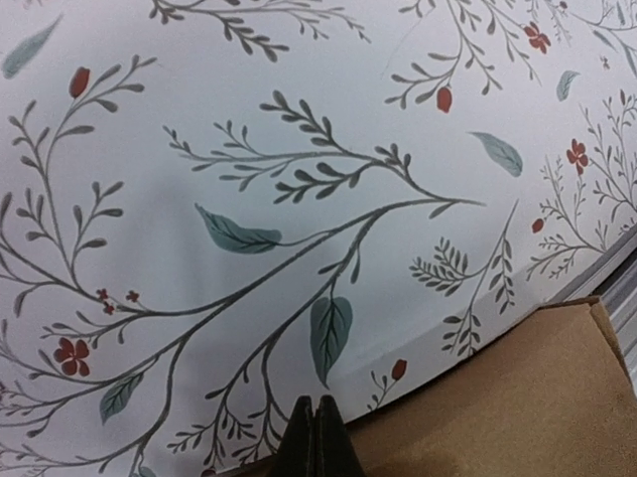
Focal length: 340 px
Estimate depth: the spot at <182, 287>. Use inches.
Around 4.1 inches.
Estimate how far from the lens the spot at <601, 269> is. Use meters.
Roughly 0.147 meters from the viewpoint.
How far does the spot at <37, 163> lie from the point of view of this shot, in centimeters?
Maybe 8.9 centimeters.
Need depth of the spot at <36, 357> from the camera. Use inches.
About 3.6 inches.
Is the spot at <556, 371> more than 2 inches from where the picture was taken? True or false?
True.
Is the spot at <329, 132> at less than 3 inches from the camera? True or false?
False.
